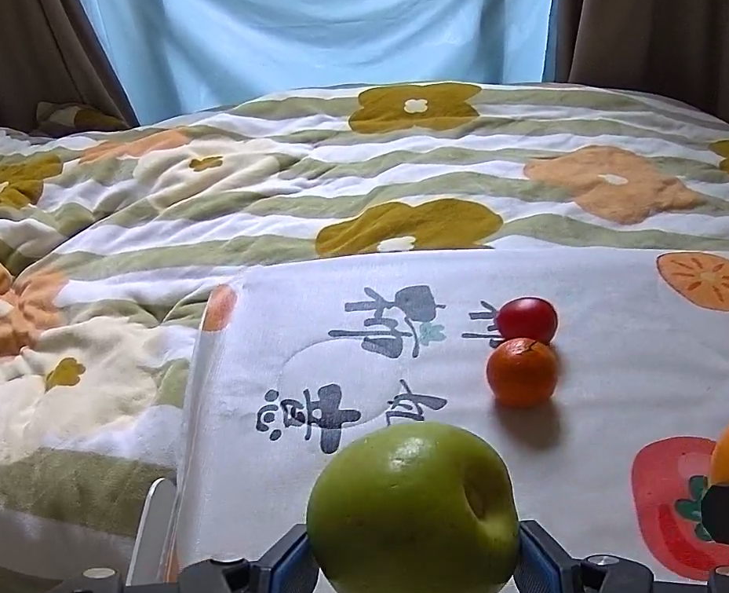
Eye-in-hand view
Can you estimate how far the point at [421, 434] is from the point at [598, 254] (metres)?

0.323 m.

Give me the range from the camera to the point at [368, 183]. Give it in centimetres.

93.6 cm.

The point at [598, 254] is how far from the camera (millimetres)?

402 mm.

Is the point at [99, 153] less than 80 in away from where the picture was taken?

Yep.

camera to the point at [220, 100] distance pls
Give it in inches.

61.5 in.

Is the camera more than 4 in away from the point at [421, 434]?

Yep.

